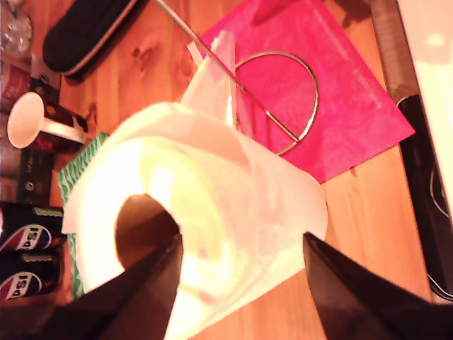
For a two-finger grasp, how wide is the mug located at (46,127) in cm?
The mug located at (46,127): about 7.2 cm.
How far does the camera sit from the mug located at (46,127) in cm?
45.1 cm or so.
